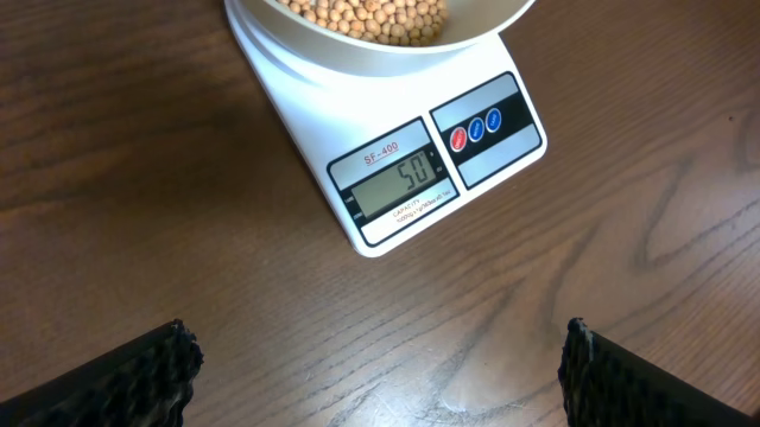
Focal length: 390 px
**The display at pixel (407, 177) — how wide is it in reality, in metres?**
0.019 metres

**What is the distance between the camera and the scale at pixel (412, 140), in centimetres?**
23.2 centimetres

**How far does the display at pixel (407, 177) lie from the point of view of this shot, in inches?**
9.1 inches

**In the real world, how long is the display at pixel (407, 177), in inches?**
2.0 inches

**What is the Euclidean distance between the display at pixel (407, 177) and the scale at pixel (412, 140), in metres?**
0.022 metres

